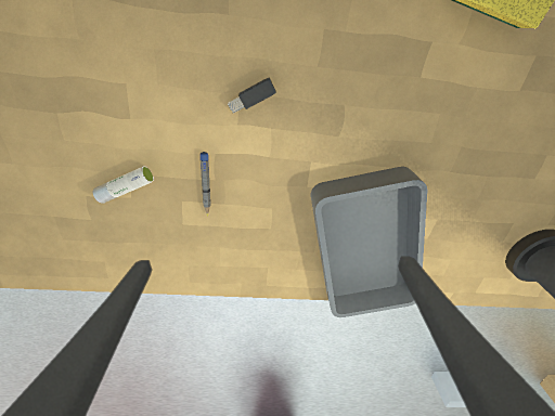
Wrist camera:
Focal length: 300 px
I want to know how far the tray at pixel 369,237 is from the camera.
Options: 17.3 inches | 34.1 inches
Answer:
17.3 inches
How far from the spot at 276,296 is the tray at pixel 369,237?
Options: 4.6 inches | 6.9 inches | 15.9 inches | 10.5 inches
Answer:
6.9 inches
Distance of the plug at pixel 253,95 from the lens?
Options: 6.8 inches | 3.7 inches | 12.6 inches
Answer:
12.6 inches
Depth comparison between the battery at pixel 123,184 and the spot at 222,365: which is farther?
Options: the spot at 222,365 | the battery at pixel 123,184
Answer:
the spot at 222,365
